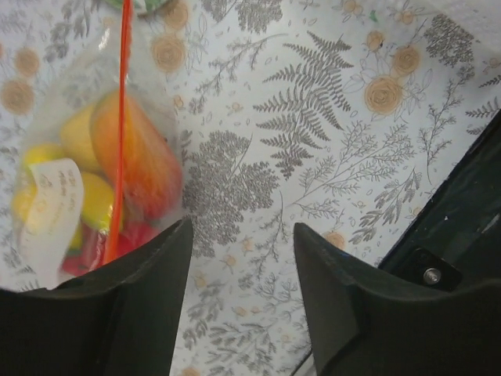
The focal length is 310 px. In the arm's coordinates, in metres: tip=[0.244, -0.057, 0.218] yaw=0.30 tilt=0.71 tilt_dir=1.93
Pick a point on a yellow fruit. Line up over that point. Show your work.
Yellow fruit: pixel (75, 132)
Spot straight below the gripper: (253, 175)
Offset right in the picture ≈ -0.139 m
Offset up in the picture ≈ 0.047 m
Picture right, in the arm's axes = (cos(yaw), sin(yaw)) = (cos(0.30), sin(0.30)) = (0.955, 0.296)
Picture up, in the arm's axes = (-sin(yaw), cos(yaw)) = (-0.296, 0.955)
Move = offset right × picture right + offset up × picture up = -0.139 × (0.955, 0.296) + 0.047 × (-0.296, 0.955) = (-0.147, 0.004) m
New position = tip + move = (0.244, -0.057) + (-0.147, 0.004) = (0.097, -0.053) m
Distance to move = √((-0.147)² + 0.004²) = 0.147 m
Lined up already (within 0.02 m)? 0.147 ≥ 0.02, so no
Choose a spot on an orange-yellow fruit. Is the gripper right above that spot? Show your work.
Orange-yellow fruit: pixel (152, 168)
Spot straight below the gripper: (253, 175)
Offset right in the picture ≈ -0.081 m
Offset up in the picture ≈ 0.019 m
Picture right, in the arm's axes = (cos(yaw), sin(yaw)) = (cos(0.30), sin(0.30)) = (0.955, 0.296)
Picture up, in the arm's axes = (-sin(yaw), cos(yaw)) = (-0.296, 0.955)
Move = offset right × picture right + offset up × picture up = -0.081 × (0.955, 0.296) + 0.019 × (-0.296, 0.955) = (-0.083, -0.006) m
New position = tip + move = (0.244, -0.057) + (-0.083, -0.006) = (0.161, -0.063) m
Distance to move = √((-0.083)² + (-0.006)²) = 0.083 m
Lined up (within 0.02 m)? 0.083 ≥ 0.02, so no
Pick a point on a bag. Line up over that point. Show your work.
Bag: pixel (66, 199)
Spot straight below the gripper: (253, 175)
Offset right in the picture ≈ -0.124 m
Offset up in the picture ≈ 0.002 m
Picture right, in the arm's axes = (cos(yaw), sin(yaw)) = (cos(0.30), sin(0.30)) = (0.955, 0.296)
Picture up, in the arm's axes = (-sin(yaw), cos(yaw)) = (-0.296, 0.955)
Move = offset right × picture right + offset up × picture up = -0.124 × (0.955, 0.296) + 0.002 × (-0.296, 0.955) = (-0.119, -0.035) m
New position = tip + move = (0.244, -0.057) + (-0.119, -0.035) = (0.125, -0.092) m
Distance to move = √((-0.119)² + (-0.035)²) = 0.124 m
Lined up already (within 0.02 m)? 0.124 ≥ 0.02, so no
